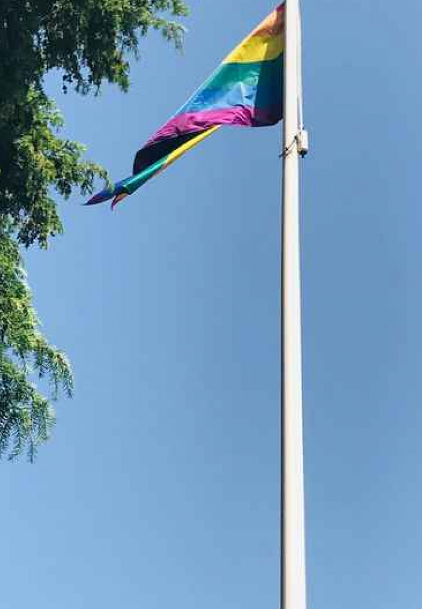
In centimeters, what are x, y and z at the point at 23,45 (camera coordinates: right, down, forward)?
(-213, -294, 984)

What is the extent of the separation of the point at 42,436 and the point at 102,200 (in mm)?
3025

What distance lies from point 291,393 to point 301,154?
224 centimetres

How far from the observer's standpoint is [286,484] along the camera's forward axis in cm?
557

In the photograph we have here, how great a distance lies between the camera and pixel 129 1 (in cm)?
1087

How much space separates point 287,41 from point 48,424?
16.9 feet

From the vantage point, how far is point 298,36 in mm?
8003

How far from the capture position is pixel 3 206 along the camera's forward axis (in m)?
11.1

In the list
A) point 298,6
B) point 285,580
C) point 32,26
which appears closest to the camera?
point 285,580

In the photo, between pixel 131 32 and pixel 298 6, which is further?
pixel 131 32

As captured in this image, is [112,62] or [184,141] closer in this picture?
[184,141]

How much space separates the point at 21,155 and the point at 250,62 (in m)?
3.67

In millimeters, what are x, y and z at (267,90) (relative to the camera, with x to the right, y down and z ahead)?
(571, -2160, 8691)

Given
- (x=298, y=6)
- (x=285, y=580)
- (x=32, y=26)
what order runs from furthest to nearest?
(x=32, y=26) > (x=298, y=6) > (x=285, y=580)

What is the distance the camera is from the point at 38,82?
36.8 feet

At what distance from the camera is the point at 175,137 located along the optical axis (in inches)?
328

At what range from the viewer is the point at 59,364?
10356 millimetres

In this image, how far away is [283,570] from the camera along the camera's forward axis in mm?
5320

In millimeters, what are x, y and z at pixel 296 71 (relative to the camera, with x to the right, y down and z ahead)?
(760, -2072, 7666)

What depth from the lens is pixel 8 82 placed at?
388 inches

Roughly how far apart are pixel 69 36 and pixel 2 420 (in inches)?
186

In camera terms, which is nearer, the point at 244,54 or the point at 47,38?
the point at 244,54

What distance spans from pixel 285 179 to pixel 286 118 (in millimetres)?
656
